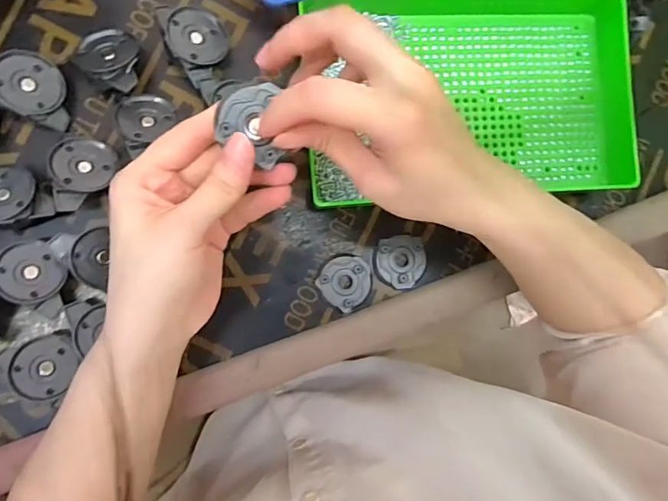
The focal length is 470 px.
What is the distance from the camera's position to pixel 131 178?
23.9cm

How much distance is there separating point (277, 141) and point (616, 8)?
0.972 ft

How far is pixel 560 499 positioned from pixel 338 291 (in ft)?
0.614

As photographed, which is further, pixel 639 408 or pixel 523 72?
pixel 523 72

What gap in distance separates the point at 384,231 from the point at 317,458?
17.5cm

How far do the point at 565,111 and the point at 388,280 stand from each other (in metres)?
0.194

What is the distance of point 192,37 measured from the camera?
332 millimetres

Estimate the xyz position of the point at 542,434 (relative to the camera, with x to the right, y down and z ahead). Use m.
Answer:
(0.127, 0.113, 0.290)

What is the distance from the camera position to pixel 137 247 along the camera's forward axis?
0.755ft

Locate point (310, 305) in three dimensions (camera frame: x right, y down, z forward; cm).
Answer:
(-1.8, 4.2, 35.8)

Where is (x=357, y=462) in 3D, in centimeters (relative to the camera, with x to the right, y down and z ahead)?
(1.6, 14.5, 32.3)

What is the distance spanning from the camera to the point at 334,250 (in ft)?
1.188

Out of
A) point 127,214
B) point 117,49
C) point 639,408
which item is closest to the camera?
point 127,214

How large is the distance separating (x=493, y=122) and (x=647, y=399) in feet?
0.711

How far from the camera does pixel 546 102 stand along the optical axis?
372mm

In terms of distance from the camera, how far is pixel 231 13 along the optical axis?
35.3cm

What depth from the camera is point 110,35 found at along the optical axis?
0.325 m

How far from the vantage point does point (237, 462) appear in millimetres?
418

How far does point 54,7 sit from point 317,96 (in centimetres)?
25.8

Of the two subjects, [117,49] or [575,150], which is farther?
[575,150]

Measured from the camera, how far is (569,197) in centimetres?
38.6

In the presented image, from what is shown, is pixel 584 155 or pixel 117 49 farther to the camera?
pixel 584 155

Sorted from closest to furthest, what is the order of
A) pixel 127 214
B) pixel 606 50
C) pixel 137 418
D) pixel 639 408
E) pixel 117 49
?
pixel 127 214 < pixel 137 418 < pixel 639 408 < pixel 117 49 < pixel 606 50
